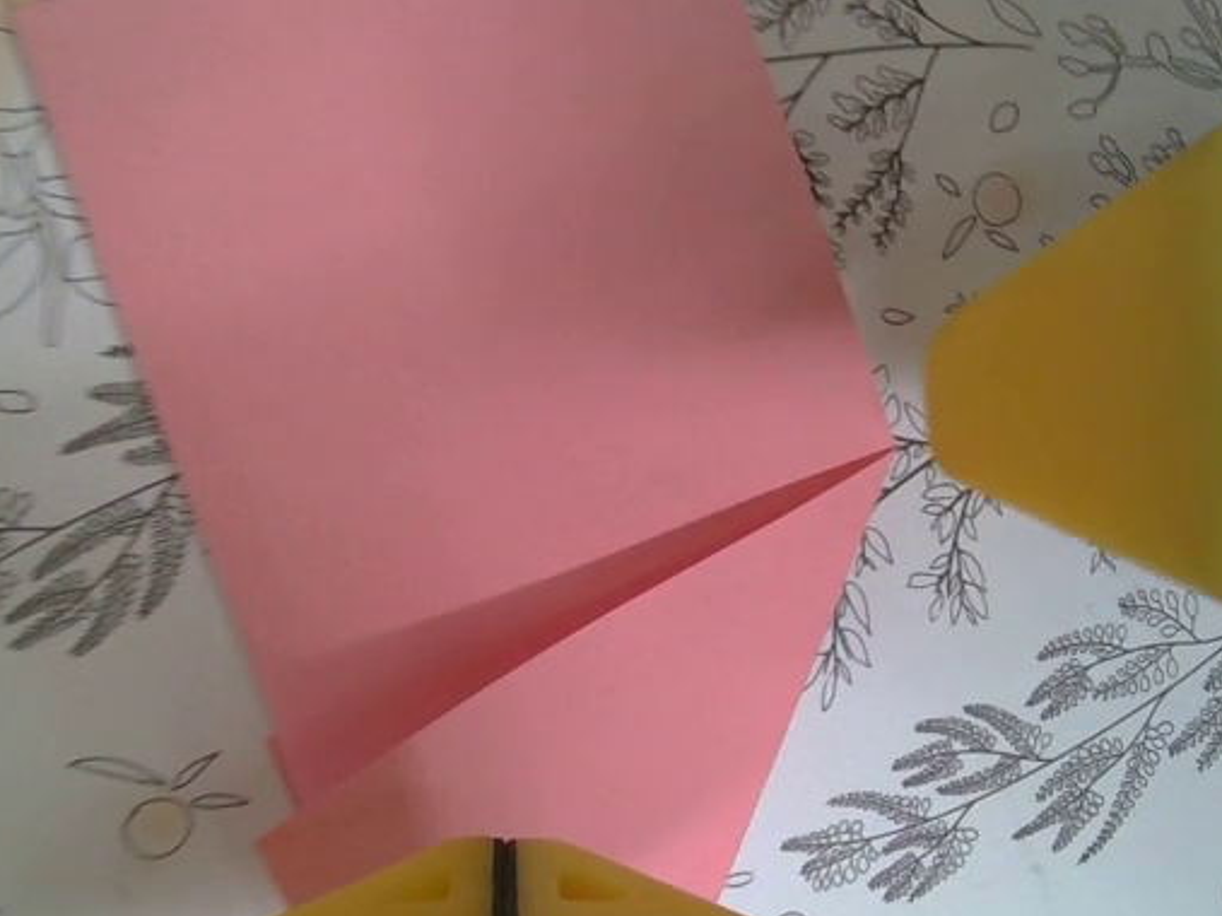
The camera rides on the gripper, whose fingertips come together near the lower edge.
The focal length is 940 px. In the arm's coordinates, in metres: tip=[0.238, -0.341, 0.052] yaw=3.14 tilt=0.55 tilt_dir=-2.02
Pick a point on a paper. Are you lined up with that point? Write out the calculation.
Paper: pixel (461, 242)
Going straight down, the gripper lands at: (435, 798)
Gap right in the image ≈ 0.005 m
Gap up in the image ≈ 0.078 m
Image right, in the arm's axes = (cos(yaw), sin(yaw)) = (cos(3.14), sin(3.14)) = (-1.000, 0.002)
Image up, in the arm's axes = (-sin(yaw), cos(yaw)) = (-0.002, -1.000)
Move = gap right · image right + gap up · image up = 0.005 · (-1.000, 0.002) + 0.078 · (-0.002, -1.000) = (-0.005, -0.078) m
New position = tip + move = (0.238, -0.341) + (-0.005, -0.078) = (0.233, -0.419) m
Distance to move = √((-0.005)² + (-0.078)²) = 0.078 m
Lined up (within 0.02 m)? 0.078 ≥ 0.02, so no
